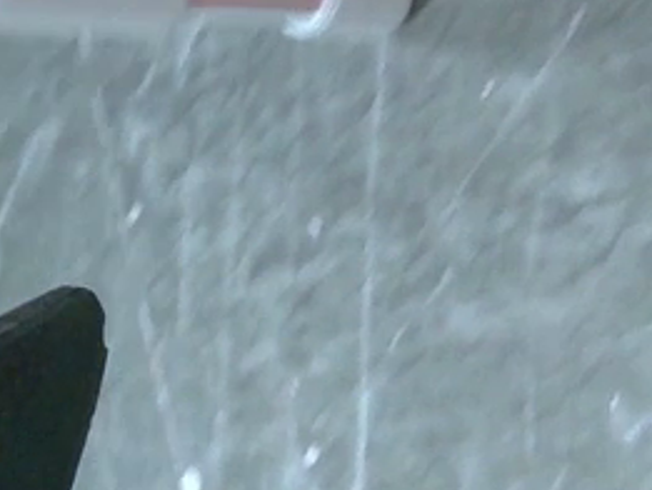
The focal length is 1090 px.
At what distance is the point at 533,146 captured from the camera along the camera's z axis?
1.205 ft

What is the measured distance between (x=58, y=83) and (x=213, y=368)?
164 mm

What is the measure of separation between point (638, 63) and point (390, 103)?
0.336ft

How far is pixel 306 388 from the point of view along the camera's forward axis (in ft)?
1.484

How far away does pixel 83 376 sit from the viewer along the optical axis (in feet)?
0.487

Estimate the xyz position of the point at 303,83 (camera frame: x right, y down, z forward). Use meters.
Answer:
(-0.008, -0.065, 0.435)

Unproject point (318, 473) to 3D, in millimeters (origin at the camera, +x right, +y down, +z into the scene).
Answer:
(-2, 93, 453)

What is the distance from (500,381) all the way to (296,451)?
11.0 centimetres

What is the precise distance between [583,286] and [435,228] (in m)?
0.063

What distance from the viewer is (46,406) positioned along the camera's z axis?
0.136 meters

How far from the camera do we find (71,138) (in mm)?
540

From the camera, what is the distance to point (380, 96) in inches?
16.13

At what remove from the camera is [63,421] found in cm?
14.2

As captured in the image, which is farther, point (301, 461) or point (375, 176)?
point (301, 461)

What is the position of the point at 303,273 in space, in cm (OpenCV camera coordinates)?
(-0.8, 1.1, 44.7)

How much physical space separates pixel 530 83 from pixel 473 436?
0.130 meters

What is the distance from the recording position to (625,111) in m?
0.342

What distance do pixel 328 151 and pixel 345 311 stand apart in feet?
0.208

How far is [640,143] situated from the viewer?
0.340 m
